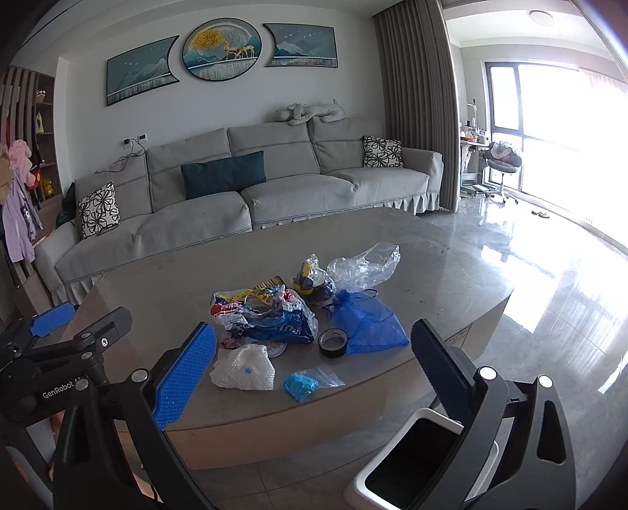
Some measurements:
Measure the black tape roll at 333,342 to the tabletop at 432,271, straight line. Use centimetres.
Close to 31.2 cm.

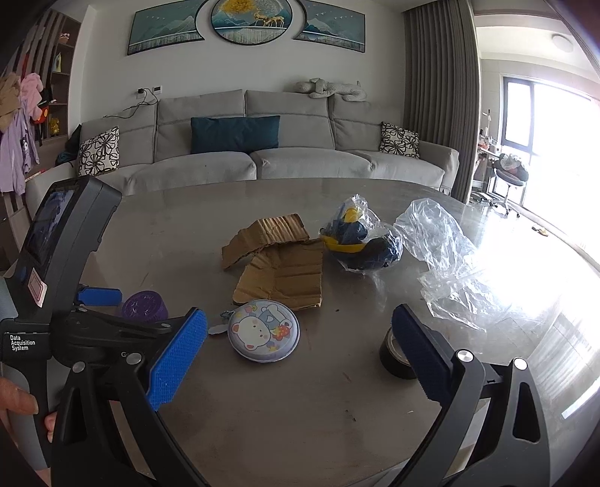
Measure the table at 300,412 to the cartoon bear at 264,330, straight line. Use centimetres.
Close to 6.8 cm.

